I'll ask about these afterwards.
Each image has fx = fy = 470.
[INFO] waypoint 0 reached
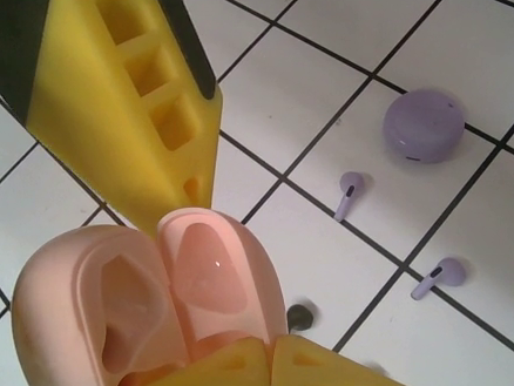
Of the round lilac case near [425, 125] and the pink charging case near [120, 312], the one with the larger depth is the round lilac case.
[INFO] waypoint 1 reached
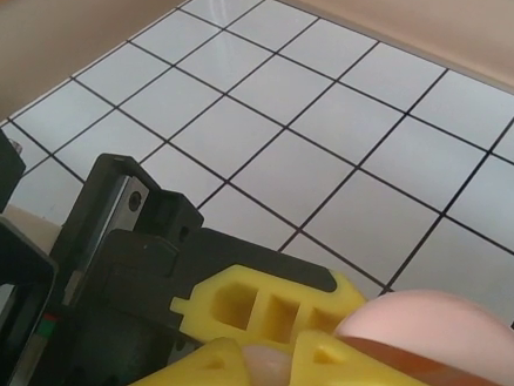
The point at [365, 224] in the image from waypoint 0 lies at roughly 293 mm from the camera.
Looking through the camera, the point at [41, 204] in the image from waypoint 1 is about 511 mm away.
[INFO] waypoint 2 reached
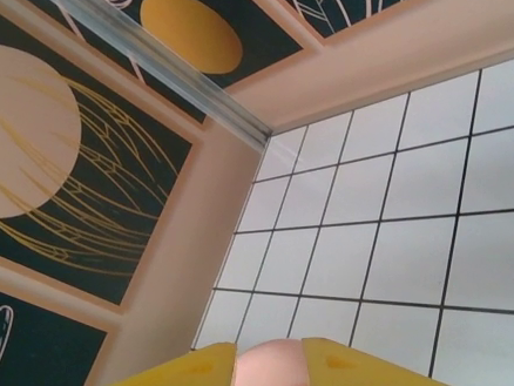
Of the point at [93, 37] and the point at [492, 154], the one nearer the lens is the point at [492, 154].
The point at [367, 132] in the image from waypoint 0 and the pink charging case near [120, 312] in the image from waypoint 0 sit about 263 mm from each other.
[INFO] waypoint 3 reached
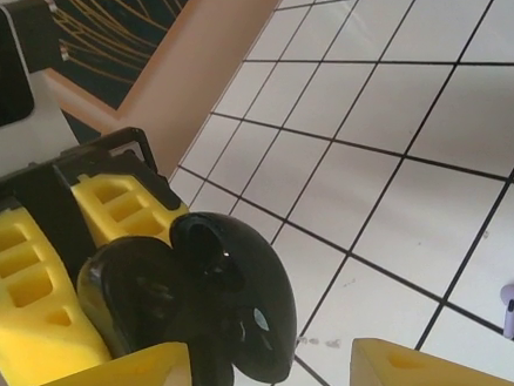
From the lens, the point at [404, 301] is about 346 mm away.
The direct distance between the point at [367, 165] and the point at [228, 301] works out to 350 mm.
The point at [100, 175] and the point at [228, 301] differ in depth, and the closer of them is the point at [228, 301].
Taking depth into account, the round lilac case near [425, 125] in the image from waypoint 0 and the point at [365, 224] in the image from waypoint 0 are 72 mm apart.
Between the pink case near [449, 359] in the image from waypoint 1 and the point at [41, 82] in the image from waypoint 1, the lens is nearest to the pink case near [449, 359] in the image from waypoint 1.
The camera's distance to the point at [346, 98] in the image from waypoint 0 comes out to 333 mm.
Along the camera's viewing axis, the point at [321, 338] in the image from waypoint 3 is 386 mm out.
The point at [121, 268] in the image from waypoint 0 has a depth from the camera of 85 mm.
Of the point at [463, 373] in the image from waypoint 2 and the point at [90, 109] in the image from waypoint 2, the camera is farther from the point at [90, 109] in the image from waypoint 2.
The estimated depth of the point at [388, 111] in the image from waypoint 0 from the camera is 300 mm.
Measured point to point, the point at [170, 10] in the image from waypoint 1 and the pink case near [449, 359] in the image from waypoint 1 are 728 mm apart.
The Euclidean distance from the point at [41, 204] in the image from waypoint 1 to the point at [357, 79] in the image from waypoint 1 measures 402 mm.
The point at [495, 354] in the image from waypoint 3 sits 284 mm from the camera.
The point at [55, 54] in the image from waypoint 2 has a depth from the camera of 715 mm.
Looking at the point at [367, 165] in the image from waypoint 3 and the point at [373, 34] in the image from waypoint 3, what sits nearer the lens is the point at [367, 165] in the image from waypoint 3.
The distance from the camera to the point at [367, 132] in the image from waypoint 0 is 318 mm.
